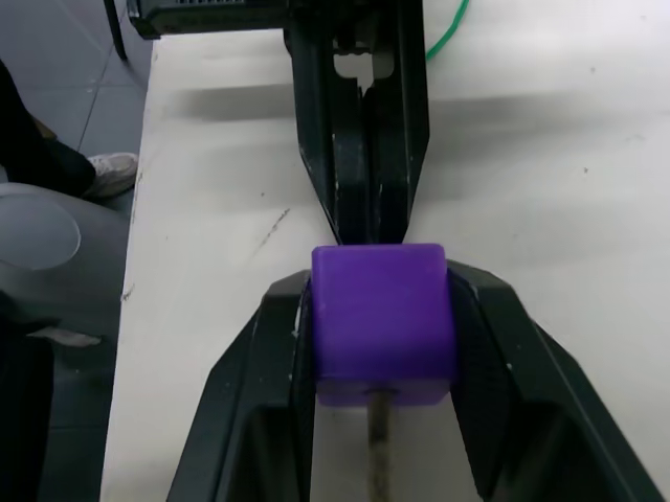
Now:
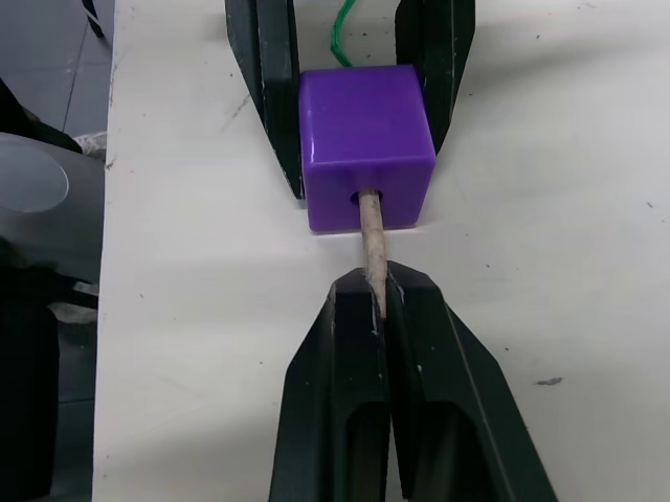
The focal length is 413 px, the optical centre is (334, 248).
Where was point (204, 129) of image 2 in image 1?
[230, 258]
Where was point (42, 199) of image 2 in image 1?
[51, 255]
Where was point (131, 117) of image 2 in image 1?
[152, 238]
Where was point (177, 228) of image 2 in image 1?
[195, 383]
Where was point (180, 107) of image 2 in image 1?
[206, 229]
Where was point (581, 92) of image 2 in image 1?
[637, 241]
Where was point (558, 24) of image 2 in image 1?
[610, 157]
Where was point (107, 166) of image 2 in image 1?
[123, 298]
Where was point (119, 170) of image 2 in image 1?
[136, 304]
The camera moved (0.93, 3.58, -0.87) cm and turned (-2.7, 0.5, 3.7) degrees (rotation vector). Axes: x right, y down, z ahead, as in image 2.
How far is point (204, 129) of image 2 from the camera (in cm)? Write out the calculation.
In image 1: (230, 258)
Lens distortion: small
Corrected for the turn = (230, 258) rotated by (2.7, -0.5, -3.7) degrees = (226, 245)
Shift in y = 245 - 129 = 116 px
Pixels from centre = 245 - 248 = -3 px
Depth = (focal length · move down - pixels from centre · move ahead) / shift = (413 · 3.58 - (-3) · (-0.87)) / 116 = (1478.54 - 2.61) / 116 = 1475.93 / 116 = 12.7 cm
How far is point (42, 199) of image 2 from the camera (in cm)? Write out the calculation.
In image 1: (51, 255)
Lens distortion: small
Corrected for the turn = (51, 255) rotated by (2.7, -0.5, -3.7) degrees = (46, 254)
Shift in y = 254 - 199 = 55 px
Pixels from centre = 254 - 248 = 6 px
Depth = (focal length · move down - pixels from centre · move ahead) / shift = (413 · 3.58 - 6 · (-0.87)) / 55 = (1478.54 - (-5.22)) / 55 = 1483.76 / 55 = 27.0 cm
